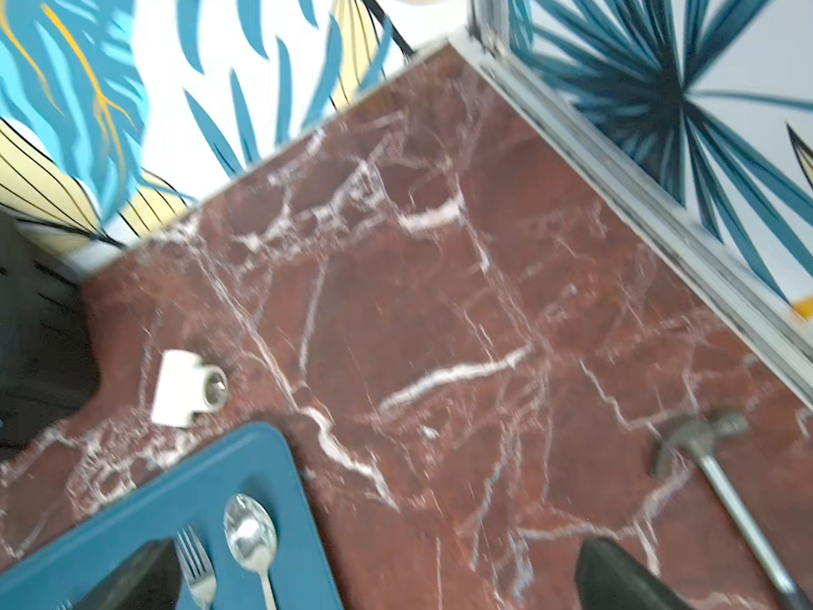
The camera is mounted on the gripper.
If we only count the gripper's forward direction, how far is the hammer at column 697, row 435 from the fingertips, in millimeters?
The hammer at column 697, row 435 is 152 millimeters ahead.

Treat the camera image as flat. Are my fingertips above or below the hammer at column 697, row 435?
In the camera image, the fingertips are below the hammer at column 697, row 435.

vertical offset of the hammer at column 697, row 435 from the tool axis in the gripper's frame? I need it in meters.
The up/down move of the end effector in its own frame that lines it up with the hammer at column 697, row 435 is 0.097 meters down.

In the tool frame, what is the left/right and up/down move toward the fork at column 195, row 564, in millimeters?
To center the fork at column 195, row 564 on the tool axis, the gripper moves 146 millimeters to the left and 233 millimeters down.

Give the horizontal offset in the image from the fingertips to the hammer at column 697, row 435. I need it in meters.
For the hammer at column 697, row 435: 0.206 meters to the right.

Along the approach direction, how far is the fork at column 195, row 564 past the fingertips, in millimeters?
162 millimeters more.

